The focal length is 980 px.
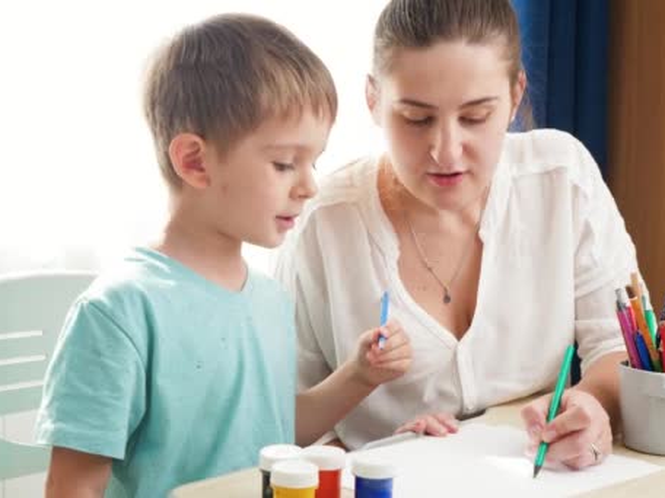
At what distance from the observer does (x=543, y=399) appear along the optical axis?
1.09 metres

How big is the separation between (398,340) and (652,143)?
158 cm

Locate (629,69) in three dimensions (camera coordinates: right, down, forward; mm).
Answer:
(781, -474, 2584)

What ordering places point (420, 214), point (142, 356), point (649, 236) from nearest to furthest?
point (142, 356)
point (420, 214)
point (649, 236)

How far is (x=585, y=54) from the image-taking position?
2.59 meters

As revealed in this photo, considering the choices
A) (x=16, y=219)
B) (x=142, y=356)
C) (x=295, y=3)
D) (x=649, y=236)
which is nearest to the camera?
(x=142, y=356)

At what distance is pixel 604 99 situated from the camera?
8.59 feet

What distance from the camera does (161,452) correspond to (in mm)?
1034

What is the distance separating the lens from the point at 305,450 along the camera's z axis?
772 mm

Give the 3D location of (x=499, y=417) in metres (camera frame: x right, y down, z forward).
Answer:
(0.20, 0.21, 1.19)

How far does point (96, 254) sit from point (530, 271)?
85 cm

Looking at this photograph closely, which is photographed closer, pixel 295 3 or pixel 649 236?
pixel 295 3

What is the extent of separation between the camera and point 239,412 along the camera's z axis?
3.56 feet

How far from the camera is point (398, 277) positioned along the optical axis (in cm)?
139

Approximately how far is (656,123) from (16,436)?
1.85 meters

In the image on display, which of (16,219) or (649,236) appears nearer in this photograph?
(16,219)

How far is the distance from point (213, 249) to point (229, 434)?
21 centimetres

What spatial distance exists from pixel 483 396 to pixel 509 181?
323mm

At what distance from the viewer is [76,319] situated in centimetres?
98

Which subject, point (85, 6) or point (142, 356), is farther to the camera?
point (85, 6)

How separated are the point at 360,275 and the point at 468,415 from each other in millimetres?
247

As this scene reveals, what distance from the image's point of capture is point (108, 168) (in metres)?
1.85

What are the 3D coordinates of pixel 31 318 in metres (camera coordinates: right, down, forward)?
(-0.38, 0.09, 1.22)
